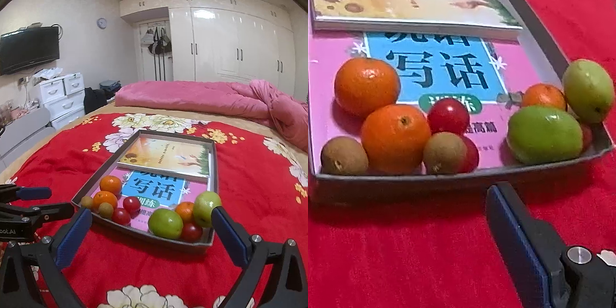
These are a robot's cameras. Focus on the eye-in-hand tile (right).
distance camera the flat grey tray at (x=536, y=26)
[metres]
0.323 metres or so.
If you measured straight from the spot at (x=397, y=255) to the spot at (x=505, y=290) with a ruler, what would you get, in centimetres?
Around 7.0 centimetres.
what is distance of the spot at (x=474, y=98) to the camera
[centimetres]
I'd estimate 26.3 centimetres.
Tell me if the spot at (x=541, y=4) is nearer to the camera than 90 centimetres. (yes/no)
Yes
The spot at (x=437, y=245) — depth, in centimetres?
The spot at (x=437, y=245) sits about 19.7 centimetres away.
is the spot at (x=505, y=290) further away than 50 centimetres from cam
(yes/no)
No
